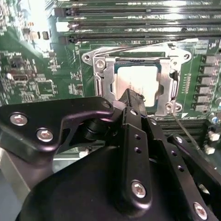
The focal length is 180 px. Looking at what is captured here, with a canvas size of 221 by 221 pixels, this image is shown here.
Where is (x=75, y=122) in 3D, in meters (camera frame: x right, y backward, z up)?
(-0.018, -0.094, -0.006)

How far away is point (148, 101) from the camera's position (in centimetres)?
18.7

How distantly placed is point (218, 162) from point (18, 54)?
24.8 centimetres

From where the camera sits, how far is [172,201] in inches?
2.83

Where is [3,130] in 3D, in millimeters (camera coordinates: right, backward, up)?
(-38, -65, -7)

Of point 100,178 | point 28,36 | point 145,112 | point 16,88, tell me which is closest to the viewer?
point 100,178

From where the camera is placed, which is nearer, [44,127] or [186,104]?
[44,127]

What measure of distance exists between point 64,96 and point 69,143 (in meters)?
0.103

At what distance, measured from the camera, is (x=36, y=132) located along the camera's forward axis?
0.070 meters

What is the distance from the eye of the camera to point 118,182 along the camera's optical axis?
6.5 cm

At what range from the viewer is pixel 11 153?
0.224ft

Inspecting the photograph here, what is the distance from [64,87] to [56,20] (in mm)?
65

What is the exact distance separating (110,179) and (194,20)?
0.152 meters

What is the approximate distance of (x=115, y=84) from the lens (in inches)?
7.07

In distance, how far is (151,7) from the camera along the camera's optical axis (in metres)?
0.149

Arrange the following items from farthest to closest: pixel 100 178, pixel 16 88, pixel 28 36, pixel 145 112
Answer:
pixel 16 88
pixel 28 36
pixel 145 112
pixel 100 178

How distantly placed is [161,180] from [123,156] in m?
0.022

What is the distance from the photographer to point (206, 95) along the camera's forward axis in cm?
18.5

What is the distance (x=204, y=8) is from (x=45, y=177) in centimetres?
17.2

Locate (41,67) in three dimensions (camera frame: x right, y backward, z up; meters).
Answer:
(-0.067, -0.179, 0.041)

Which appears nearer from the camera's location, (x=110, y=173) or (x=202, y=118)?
(x=110, y=173)

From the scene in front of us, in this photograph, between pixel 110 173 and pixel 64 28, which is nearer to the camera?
pixel 110 173

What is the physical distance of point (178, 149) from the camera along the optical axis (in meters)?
0.110
